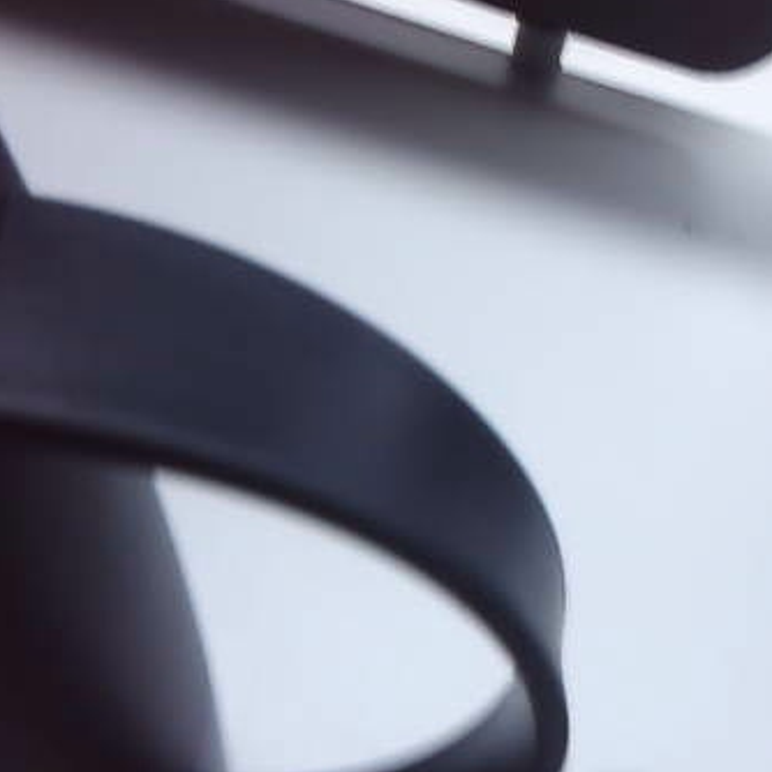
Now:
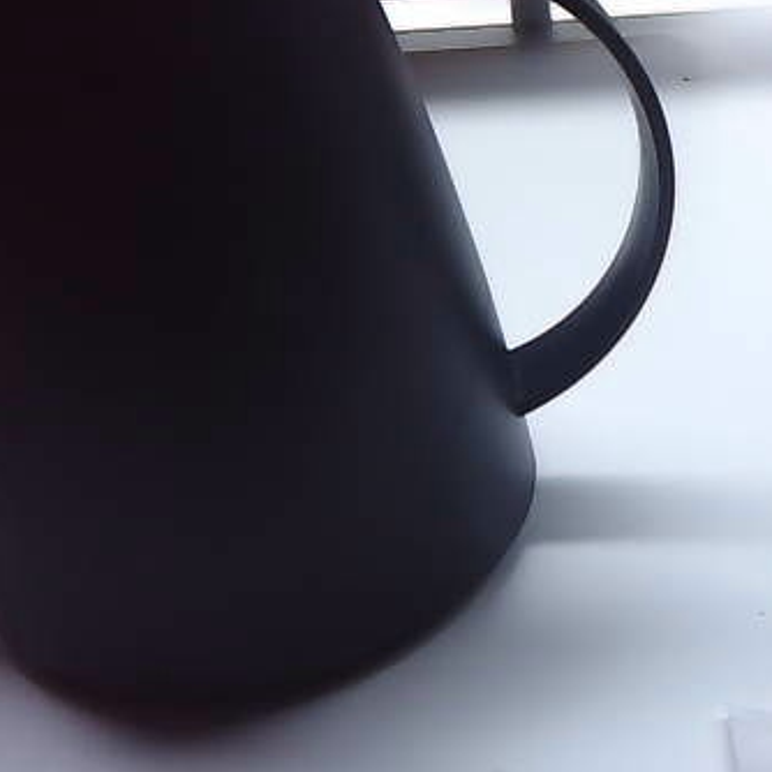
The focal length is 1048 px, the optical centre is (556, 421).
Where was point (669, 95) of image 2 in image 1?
[662, 247]
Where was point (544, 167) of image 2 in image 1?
[471, 308]
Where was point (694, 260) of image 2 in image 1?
[606, 553]
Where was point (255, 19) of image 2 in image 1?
out of view
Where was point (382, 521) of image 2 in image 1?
out of view
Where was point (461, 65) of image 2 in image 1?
[430, 97]
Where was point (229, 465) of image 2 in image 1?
out of view
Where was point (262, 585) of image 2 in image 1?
out of view
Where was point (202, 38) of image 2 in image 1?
out of view
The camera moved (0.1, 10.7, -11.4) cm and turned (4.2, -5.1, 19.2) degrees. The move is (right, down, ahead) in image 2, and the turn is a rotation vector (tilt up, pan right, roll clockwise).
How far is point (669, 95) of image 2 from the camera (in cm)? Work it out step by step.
In image 1: (662, 247)
Lens distortion: small
With the camera's turn undone = (662, 247) rotated by (-4.2, 5.1, -19.2) degrees = (703, 282)
Parallax in y = 282 - 95 = 187 px
Pixels from centre = 282 - 421 = -139 px
Depth = (focal length · move down - pixels from centre · move ahead) / parallax = (1048 · 10.7 - (-139) · (-11.4)) / 187 = (11213.6 - 1584.6) / 187 = 9629 / 187 = 51.5 cm
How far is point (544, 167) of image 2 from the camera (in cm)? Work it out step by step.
In image 1: (471, 308)
Lens distortion: small
With the camera's turn undone = (471, 308) rotated by (-4.2, 5.1, -19.2) degrees = (544, 403)
Parallax in y = 403 - 167 = 236 px
Pixels from centre = 403 - 421 = -18 px
Depth = (focal length · move down - pixels from centre · move ahead) / parallax = (1048 · 10.7 - (-18) · (-11.4)) / 236 = (11213.6 - 205.2) / 236 = 11008.4 / 236 = 46.6 cm
